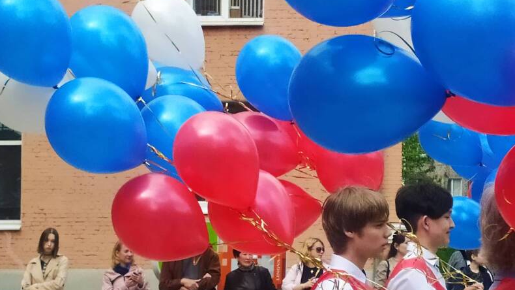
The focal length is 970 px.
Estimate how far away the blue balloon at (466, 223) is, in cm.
481.6
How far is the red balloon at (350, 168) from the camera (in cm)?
406.2
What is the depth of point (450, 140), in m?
4.359
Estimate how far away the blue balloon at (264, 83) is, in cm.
410.2
